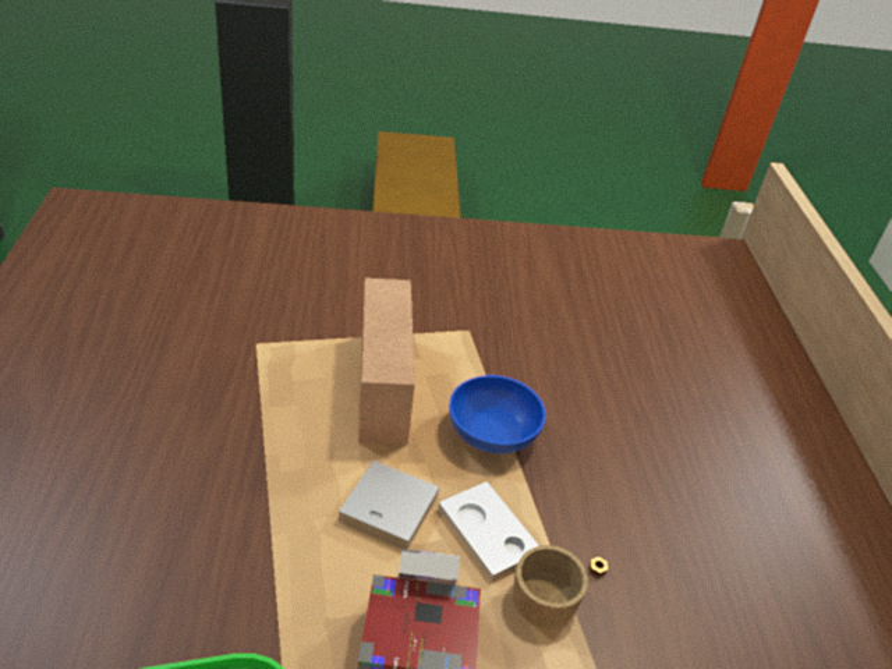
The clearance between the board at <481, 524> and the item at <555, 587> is 0.7 cm.
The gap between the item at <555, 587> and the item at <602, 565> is 2.8 cm.
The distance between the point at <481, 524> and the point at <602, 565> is 13.2 cm.
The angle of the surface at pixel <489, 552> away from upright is 90°.
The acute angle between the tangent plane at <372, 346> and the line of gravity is 90°.
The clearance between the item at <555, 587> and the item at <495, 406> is 13.5 cm.
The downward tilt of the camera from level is 39°.
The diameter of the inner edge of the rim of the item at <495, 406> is 10.8 cm.
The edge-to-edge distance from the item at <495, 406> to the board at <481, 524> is 3.7 cm.
